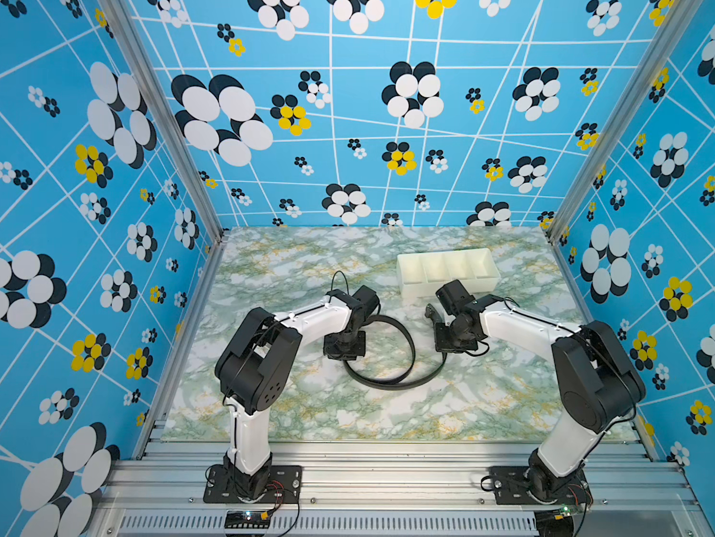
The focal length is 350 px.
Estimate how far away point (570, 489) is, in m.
0.738
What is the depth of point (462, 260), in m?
1.121
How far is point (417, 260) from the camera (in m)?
1.104
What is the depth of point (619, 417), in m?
0.486
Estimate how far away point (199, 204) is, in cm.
115.1
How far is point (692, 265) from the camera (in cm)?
73.9
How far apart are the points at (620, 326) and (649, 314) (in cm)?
10.0
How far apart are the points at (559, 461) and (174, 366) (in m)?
0.943
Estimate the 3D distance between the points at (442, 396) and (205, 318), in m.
0.692
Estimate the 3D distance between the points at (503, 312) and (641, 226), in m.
0.539
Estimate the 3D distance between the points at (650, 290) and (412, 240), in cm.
65.5
